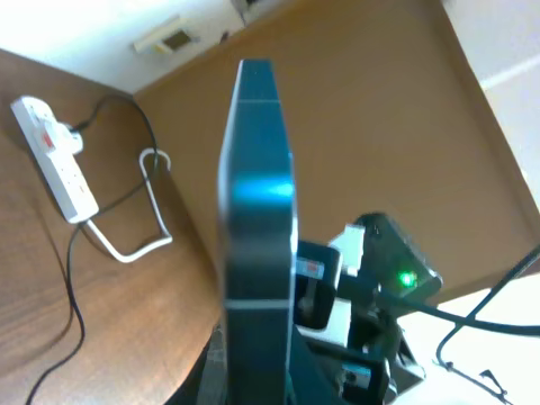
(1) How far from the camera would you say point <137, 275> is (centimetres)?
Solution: 66.6
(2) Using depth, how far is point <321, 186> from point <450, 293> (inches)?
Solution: 15.5
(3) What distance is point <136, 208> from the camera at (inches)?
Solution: 29.9
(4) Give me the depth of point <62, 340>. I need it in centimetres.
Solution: 45.4
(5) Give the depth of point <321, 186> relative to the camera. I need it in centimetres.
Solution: 91.7
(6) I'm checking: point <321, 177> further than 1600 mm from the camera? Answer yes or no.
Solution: No.
